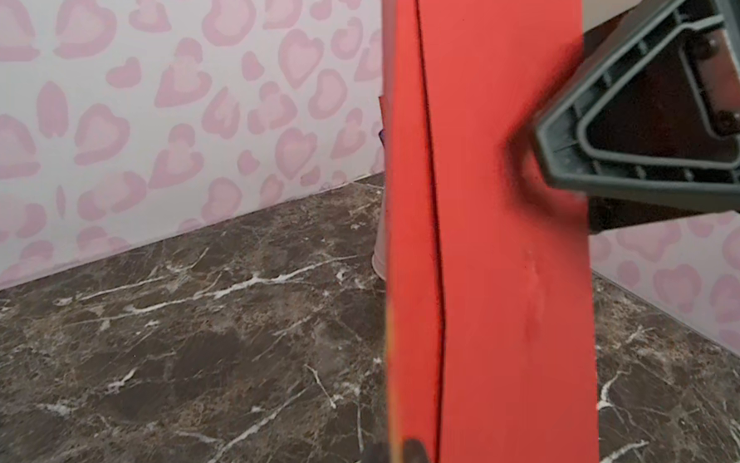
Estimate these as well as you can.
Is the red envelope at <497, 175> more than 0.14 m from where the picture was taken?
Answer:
no
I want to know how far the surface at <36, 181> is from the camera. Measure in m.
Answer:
That's 0.58 m.
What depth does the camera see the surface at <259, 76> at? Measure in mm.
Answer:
It's roughly 697 mm from the lens.
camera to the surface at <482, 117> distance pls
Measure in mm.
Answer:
110 mm, roughly.
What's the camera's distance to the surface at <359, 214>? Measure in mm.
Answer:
779 mm or so.
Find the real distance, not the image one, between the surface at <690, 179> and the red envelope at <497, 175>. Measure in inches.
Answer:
It comes to 3 in.
